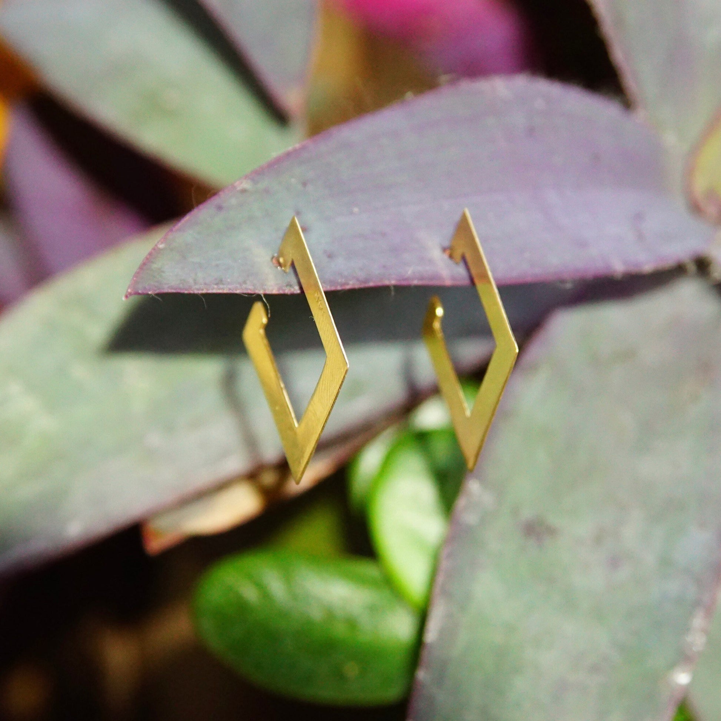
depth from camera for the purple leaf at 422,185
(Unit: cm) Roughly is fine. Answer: 14 cm
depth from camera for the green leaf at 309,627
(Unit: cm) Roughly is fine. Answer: 18 cm
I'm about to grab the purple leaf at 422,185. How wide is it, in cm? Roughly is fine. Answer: 3 cm
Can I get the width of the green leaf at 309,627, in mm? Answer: 24 mm
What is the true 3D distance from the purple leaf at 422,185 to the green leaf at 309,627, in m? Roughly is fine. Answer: 0.08 m
